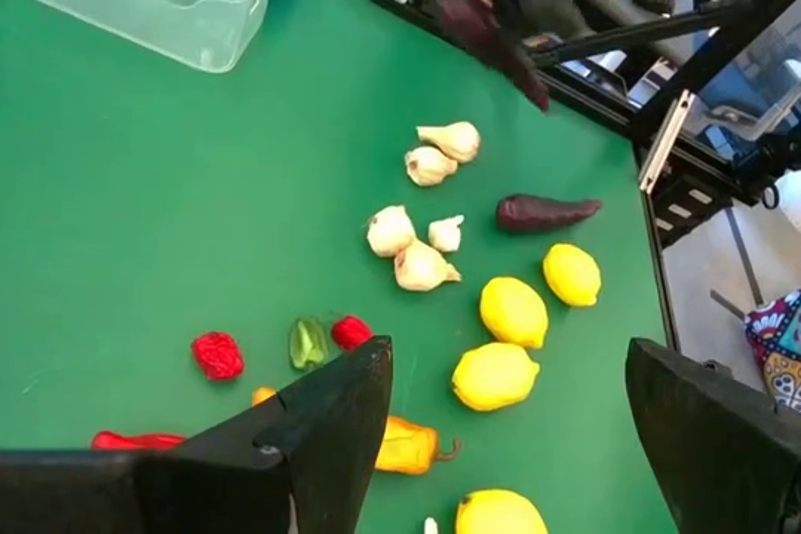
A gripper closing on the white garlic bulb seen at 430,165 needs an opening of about 41 mm.
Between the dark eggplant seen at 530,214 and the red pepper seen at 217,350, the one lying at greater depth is the dark eggplant.
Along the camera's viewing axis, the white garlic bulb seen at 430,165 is 477 mm out.
